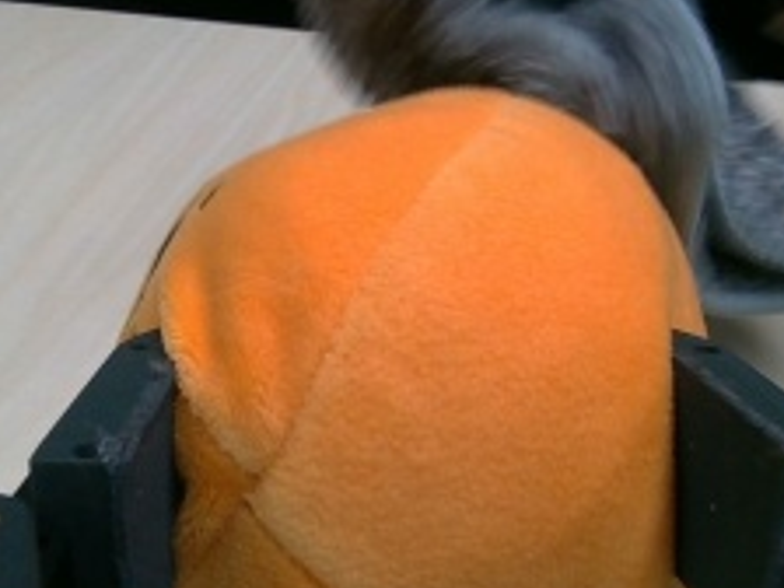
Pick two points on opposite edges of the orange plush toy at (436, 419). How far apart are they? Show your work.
Real span ≈ 5.3 cm
Opposite edges: (178, 425), (668, 414)
Apparent span = √((668 − 178)² + (425 − 414)²) = 490 px
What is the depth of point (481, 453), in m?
0.073
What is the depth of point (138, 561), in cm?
7.2
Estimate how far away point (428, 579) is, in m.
0.072
